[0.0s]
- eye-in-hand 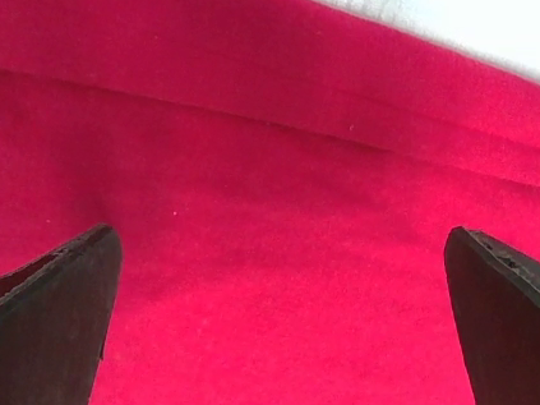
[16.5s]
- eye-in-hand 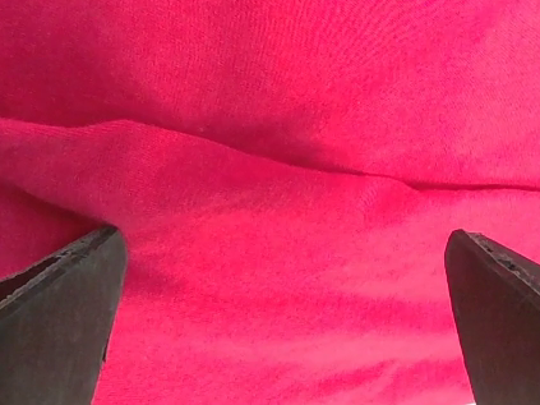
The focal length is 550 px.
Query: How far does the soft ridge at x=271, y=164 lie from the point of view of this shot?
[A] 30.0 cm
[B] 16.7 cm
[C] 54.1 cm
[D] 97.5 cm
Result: [B]
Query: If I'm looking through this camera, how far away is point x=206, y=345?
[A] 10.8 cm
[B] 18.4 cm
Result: [B]
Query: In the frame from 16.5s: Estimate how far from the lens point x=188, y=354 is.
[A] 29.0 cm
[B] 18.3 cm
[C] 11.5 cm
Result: [B]
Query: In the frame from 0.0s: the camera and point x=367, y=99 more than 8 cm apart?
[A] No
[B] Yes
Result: [B]
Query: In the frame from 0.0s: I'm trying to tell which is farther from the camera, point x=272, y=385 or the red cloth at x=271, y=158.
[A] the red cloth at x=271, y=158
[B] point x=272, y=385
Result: [B]
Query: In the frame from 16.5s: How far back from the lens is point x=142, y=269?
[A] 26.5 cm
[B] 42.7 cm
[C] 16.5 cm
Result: [C]
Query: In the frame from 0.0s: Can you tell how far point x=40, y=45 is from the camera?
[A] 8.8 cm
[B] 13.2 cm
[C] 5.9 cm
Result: [B]
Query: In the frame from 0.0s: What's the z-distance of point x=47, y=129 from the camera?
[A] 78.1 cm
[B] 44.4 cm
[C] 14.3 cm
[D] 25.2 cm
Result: [C]
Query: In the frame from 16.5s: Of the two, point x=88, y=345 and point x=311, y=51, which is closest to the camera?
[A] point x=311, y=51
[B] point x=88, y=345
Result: [B]
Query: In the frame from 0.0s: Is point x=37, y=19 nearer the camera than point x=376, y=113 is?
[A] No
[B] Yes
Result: [B]
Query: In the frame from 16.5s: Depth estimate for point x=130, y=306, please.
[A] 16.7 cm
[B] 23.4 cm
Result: [A]
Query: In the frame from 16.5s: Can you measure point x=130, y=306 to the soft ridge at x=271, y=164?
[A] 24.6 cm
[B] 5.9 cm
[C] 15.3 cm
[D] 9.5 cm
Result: [B]
